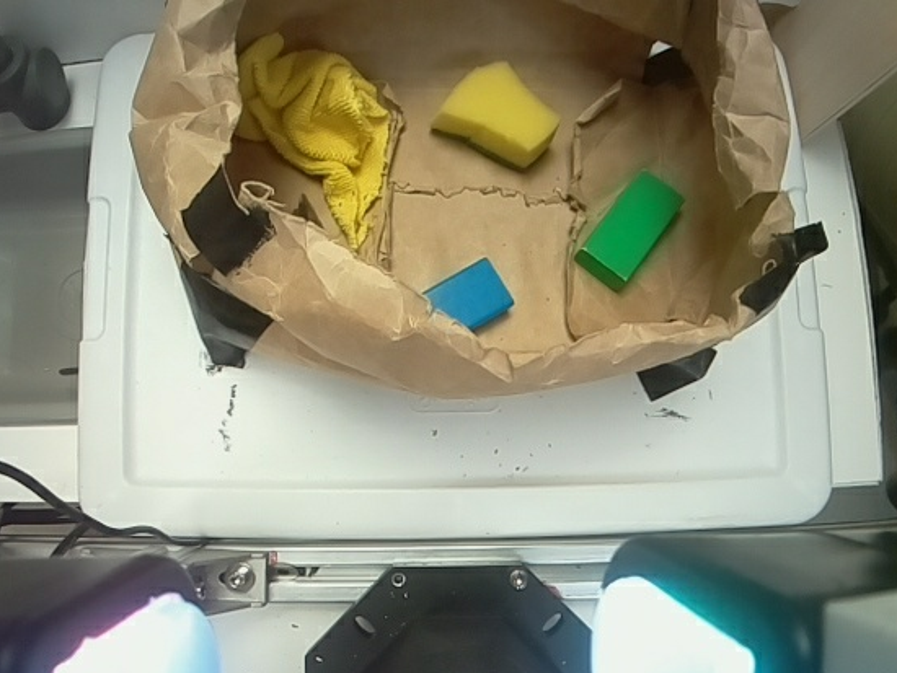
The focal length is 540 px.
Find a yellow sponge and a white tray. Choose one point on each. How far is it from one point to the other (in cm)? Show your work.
Yellow sponge: pixel (491, 109), depth ≈ 27.7 cm
White tray: pixel (263, 452), depth ≈ 29.0 cm
Difference in the image plane ≈ 21.8 cm
Depth difference = 29.0 − 27.7 = 1.3 cm
Total distance = √(difference in the image plane² + depth difference²) = √(21.8² + 1.3²) = 21.8 cm
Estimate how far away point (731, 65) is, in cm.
19.3
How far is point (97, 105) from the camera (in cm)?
31.5
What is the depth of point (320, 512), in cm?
28.5
